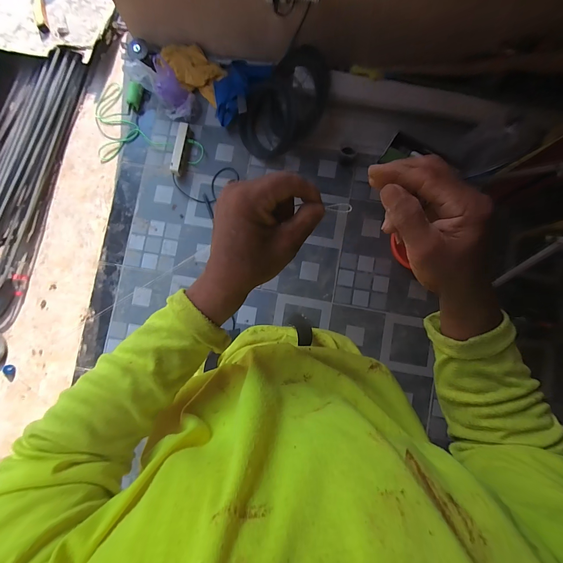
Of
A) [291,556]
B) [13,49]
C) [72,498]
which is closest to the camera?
[291,556]

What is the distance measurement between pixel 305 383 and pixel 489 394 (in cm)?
18.0

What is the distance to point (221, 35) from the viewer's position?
1137 millimetres

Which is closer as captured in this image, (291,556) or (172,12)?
(291,556)

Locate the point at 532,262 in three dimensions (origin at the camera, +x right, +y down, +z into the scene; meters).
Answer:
(0.676, -0.051, 0.751)

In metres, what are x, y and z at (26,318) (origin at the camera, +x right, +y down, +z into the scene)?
(-1.165, 0.172, 1.275)

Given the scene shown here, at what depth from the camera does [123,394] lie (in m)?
0.235

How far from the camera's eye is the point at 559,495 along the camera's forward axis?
7.84 inches

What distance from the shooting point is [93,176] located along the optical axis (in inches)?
50.95

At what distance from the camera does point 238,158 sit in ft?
4.190

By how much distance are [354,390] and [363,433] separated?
111 mm

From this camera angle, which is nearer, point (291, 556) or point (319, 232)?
point (291, 556)

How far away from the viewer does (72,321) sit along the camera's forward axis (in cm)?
124.1

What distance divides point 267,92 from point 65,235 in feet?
3.620

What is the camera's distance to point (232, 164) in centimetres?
128.0

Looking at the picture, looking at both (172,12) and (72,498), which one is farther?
(172,12)

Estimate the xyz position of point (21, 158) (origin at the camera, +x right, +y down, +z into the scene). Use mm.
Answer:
(-1157, -545, 1239)

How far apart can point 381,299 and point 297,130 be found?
79.0cm

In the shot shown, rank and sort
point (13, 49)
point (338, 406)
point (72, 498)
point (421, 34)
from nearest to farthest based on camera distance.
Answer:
1. point (72, 498)
2. point (338, 406)
3. point (421, 34)
4. point (13, 49)

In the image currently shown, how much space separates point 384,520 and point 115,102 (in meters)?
1.657

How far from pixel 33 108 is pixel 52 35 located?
0.316m

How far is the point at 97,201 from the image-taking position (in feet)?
4.194

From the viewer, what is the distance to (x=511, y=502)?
201mm
